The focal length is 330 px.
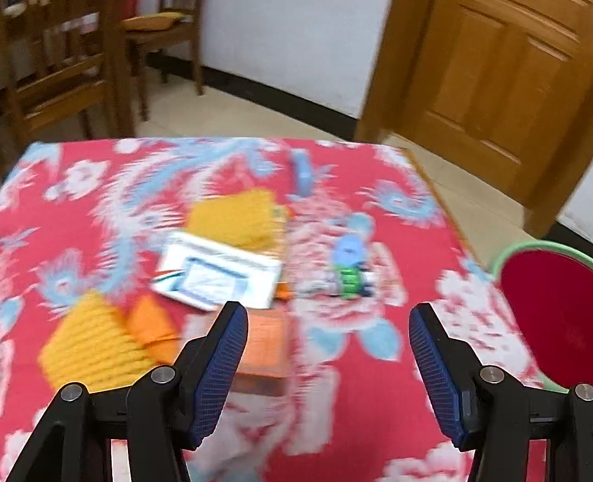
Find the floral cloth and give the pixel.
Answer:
(41, 393)

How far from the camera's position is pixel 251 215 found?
274mm

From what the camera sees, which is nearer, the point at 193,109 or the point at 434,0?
the point at 434,0

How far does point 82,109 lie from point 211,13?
3.366 ft

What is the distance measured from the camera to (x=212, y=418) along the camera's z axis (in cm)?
7.9

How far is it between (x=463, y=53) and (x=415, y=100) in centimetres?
34.5

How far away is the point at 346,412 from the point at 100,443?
0.180 m

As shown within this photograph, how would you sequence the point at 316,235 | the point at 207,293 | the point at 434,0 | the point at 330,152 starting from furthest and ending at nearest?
1. the point at 434,0
2. the point at 330,152
3. the point at 316,235
4. the point at 207,293

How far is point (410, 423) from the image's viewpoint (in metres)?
0.202

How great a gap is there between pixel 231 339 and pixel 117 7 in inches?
51.61

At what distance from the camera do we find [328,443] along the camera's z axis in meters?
0.191

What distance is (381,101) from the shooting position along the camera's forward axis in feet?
4.252

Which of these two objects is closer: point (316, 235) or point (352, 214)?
point (316, 235)

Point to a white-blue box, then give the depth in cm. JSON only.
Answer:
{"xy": [217, 277], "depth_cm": 23.8}

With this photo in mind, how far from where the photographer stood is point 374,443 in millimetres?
192

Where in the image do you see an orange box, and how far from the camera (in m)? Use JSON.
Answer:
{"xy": [269, 346], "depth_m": 0.190}

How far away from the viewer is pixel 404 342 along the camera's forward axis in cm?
24.8

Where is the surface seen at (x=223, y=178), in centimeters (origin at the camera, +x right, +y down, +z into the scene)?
(-8.1, -6.8, 36.0)

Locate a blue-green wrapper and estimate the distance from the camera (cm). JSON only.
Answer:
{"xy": [349, 265], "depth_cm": 29.2}

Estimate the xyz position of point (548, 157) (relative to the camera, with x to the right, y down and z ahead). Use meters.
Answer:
(1.130, -0.368, 1.164)

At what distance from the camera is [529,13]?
875 mm
